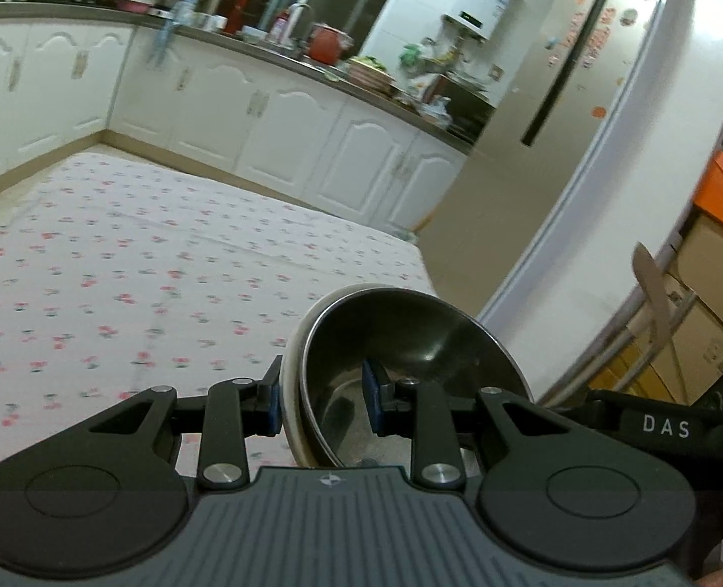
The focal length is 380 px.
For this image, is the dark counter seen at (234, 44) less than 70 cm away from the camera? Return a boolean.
False
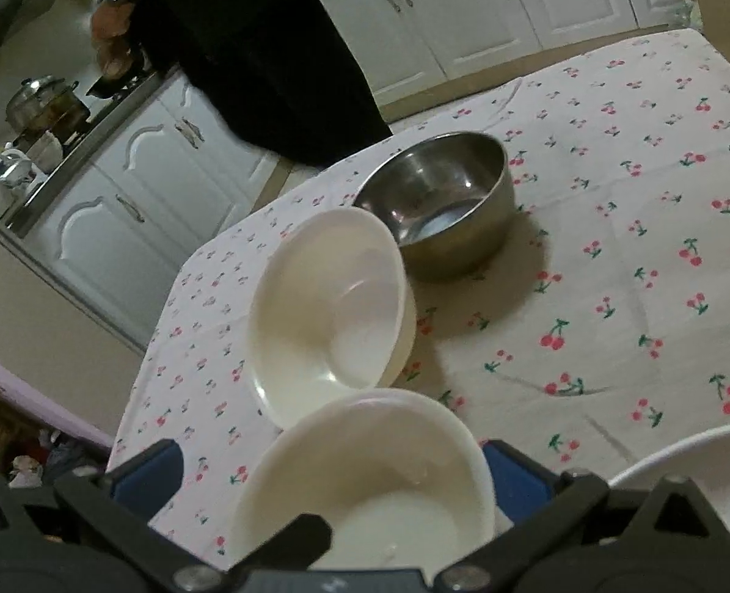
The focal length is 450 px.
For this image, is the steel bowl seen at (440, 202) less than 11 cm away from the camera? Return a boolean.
False
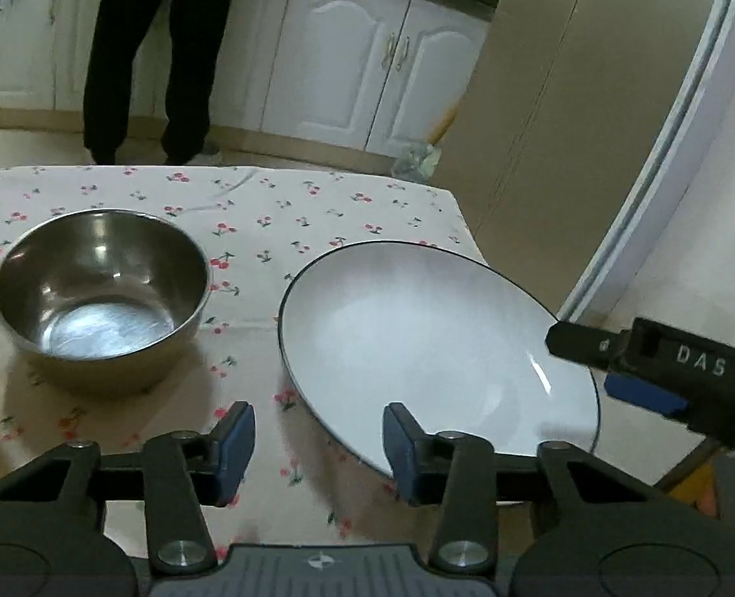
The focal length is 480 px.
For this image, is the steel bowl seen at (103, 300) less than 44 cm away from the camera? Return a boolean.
True
